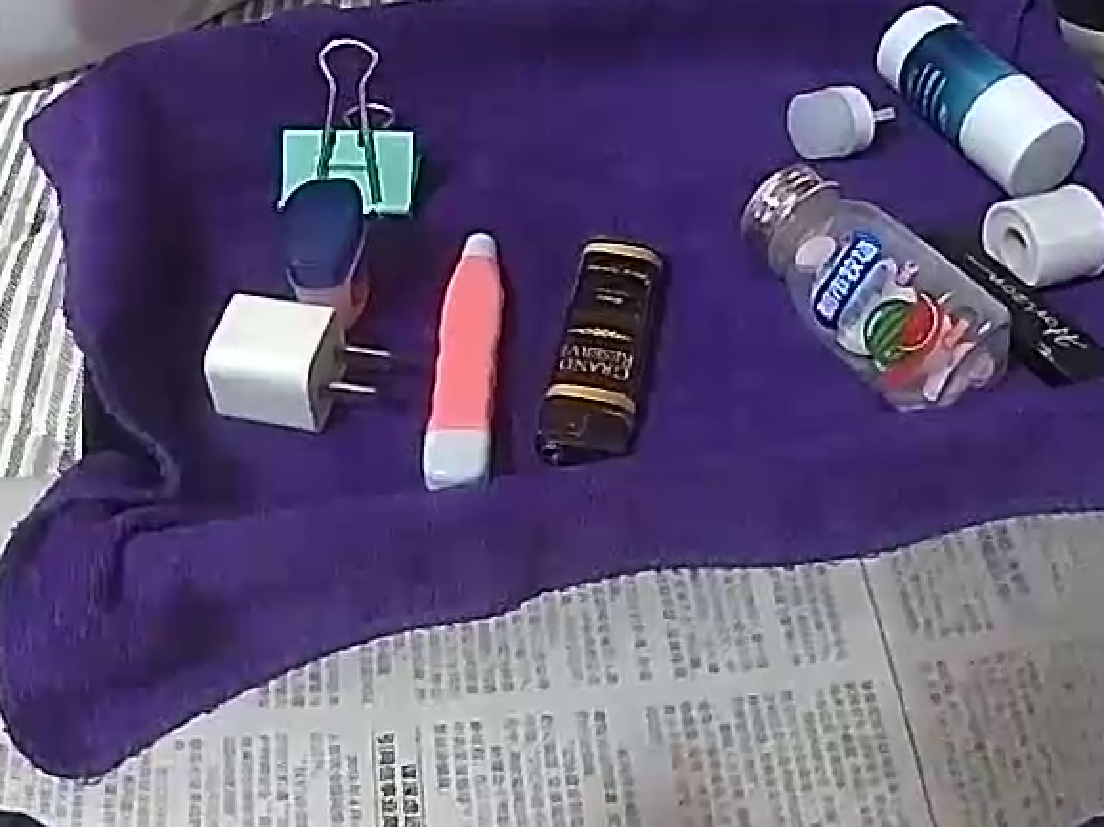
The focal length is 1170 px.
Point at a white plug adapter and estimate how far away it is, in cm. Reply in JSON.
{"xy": [277, 360], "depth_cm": 28.4}
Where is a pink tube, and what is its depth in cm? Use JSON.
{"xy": [468, 363], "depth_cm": 30.3}
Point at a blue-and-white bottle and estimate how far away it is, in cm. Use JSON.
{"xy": [980, 96], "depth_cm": 35.7}
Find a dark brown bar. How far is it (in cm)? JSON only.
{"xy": [602, 350], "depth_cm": 30.8}
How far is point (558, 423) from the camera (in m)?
0.29
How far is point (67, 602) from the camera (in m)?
0.23
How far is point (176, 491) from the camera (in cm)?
26.3
